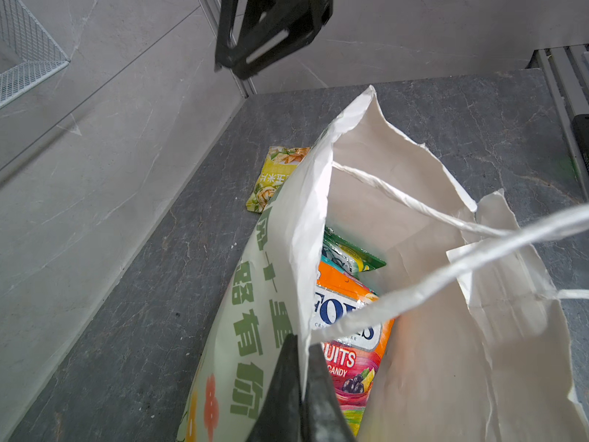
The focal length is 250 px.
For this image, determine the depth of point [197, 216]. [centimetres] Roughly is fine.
Depth: 52 centimetres.
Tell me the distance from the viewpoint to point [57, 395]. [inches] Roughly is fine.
Depth: 16 inches.
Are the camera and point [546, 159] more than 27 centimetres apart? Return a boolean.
True
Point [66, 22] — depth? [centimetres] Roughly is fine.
It's 40 centimetres away.
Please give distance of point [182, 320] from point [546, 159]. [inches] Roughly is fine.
Estimated: 24 inches.
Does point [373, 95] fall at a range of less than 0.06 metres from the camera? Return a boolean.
False
